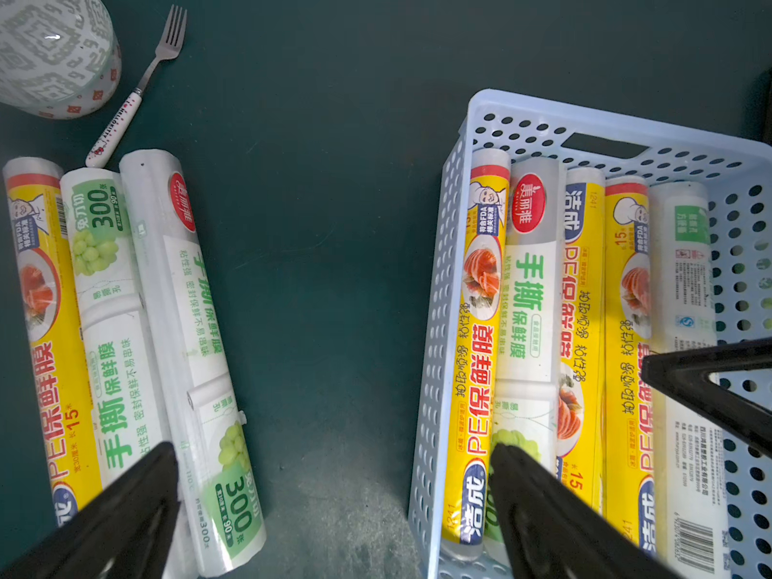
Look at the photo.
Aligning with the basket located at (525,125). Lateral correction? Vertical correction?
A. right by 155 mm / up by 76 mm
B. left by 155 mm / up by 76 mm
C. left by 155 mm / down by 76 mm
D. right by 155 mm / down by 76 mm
A

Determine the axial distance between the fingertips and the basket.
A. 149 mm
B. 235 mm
B

